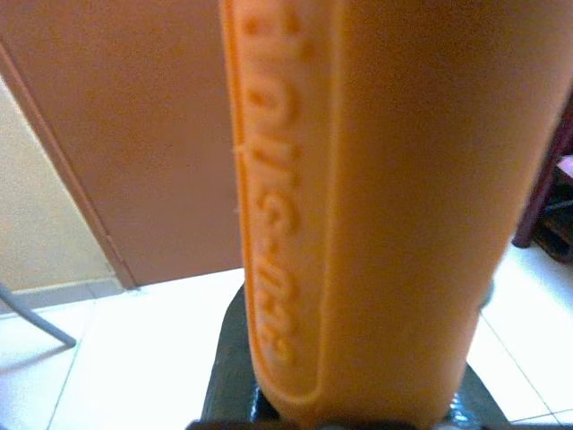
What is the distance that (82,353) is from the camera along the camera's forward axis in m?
0.977

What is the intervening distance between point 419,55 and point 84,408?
1.075 meters

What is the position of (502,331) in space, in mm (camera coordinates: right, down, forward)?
(525, 293, 903)

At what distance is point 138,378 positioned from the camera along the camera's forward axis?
0.896m

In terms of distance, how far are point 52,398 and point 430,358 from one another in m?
1.114

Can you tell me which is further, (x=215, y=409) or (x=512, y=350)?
(x=512, y=350)

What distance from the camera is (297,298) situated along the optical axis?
6.2cm

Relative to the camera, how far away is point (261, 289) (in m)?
0.066

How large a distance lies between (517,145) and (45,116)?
3.219 feet

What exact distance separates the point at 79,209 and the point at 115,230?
0.108 meters

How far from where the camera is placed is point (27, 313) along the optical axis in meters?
0.873

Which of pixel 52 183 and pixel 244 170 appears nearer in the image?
pixel 244 170

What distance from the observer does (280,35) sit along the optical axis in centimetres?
4.7

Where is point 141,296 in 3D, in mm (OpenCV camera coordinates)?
(-466, 254, 1114)

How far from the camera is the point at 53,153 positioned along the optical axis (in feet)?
2.812

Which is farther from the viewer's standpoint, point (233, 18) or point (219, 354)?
point (219, 354)

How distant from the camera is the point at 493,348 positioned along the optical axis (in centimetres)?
87.2

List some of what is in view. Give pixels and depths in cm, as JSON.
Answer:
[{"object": "orange handle", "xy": [358, 206], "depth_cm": 5.0}]
